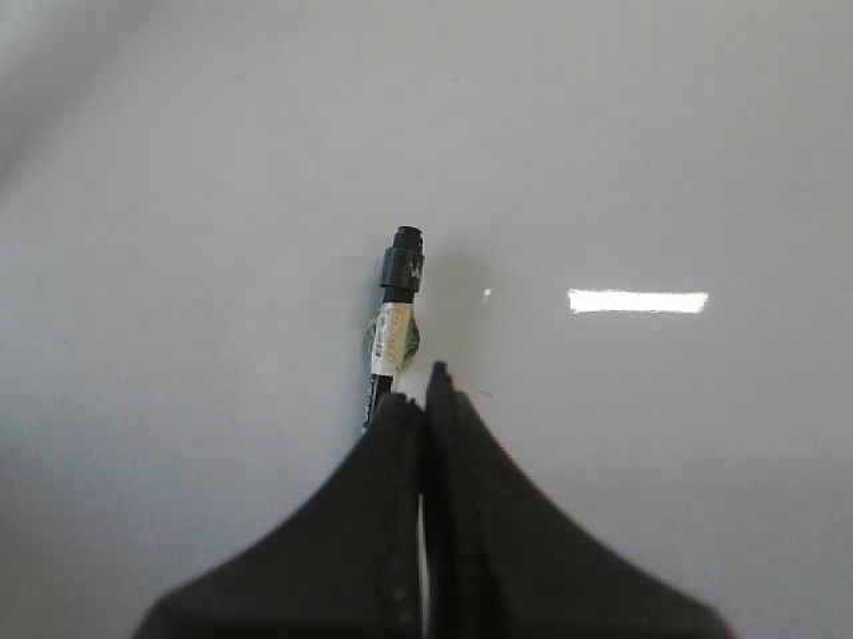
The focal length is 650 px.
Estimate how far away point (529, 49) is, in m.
0.39
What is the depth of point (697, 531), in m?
0.35
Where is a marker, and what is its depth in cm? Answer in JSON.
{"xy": [404, 256], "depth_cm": 34.7}
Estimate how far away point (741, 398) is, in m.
0.36
